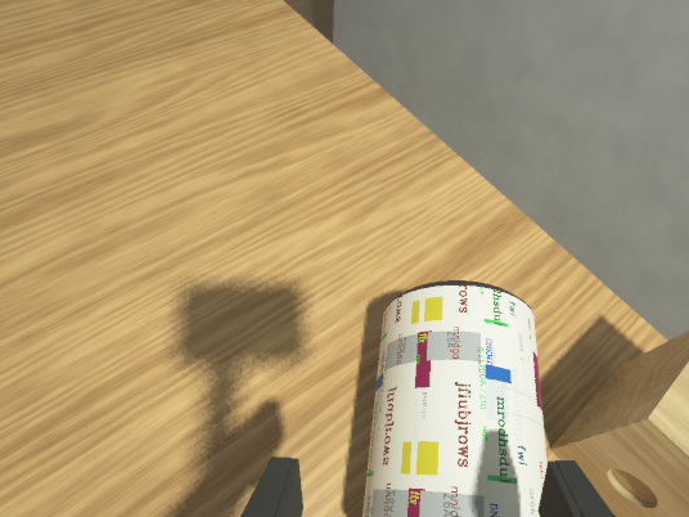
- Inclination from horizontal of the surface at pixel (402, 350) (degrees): 53
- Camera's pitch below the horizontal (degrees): 57
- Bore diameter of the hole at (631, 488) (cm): 2
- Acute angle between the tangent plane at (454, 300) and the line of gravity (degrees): 73
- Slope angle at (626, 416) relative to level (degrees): 90
